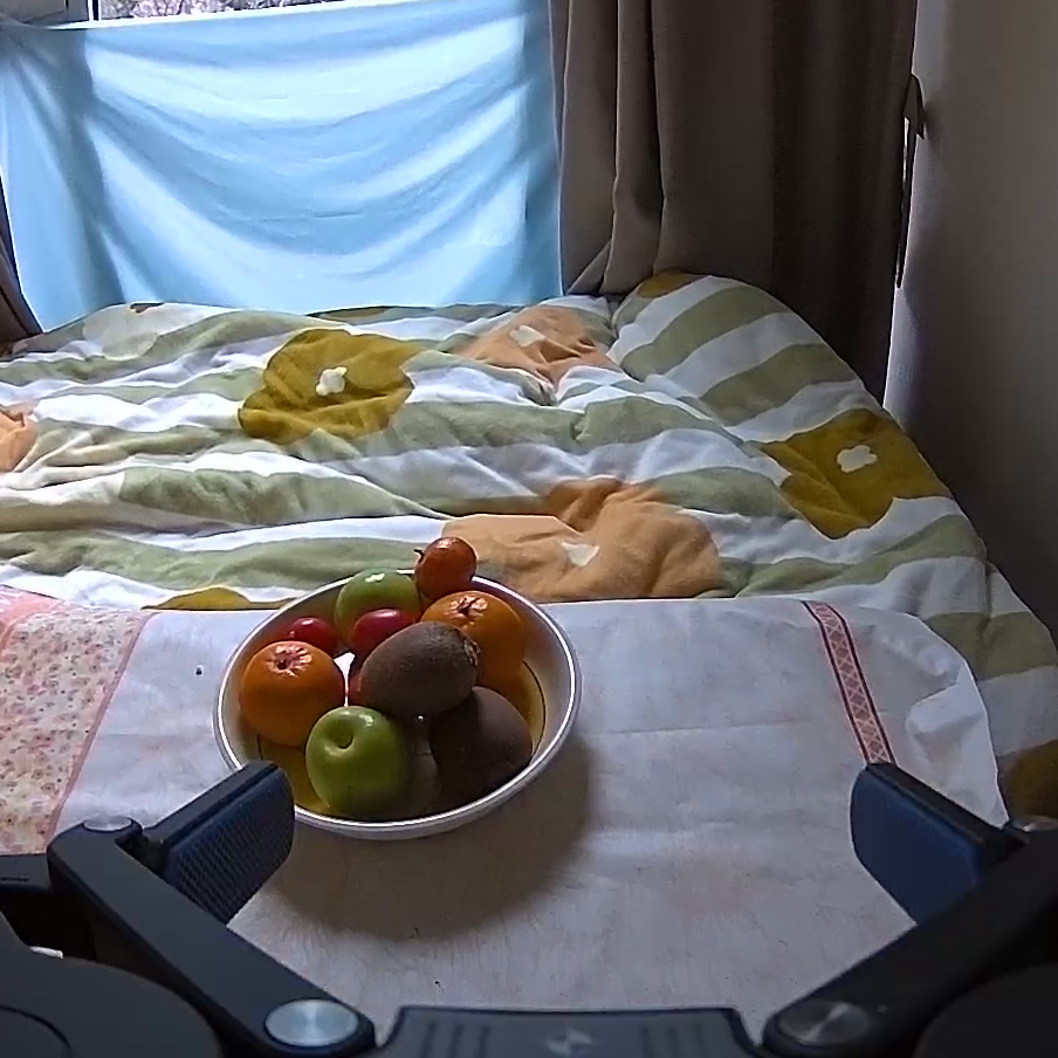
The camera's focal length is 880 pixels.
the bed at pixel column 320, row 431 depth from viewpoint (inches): 42.2
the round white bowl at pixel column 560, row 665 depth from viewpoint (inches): 18.9
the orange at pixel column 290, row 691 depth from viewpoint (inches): 17.2
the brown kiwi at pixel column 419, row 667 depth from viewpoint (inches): 16.3
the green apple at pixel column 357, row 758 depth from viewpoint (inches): 15.5
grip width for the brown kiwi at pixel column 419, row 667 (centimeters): 5.9
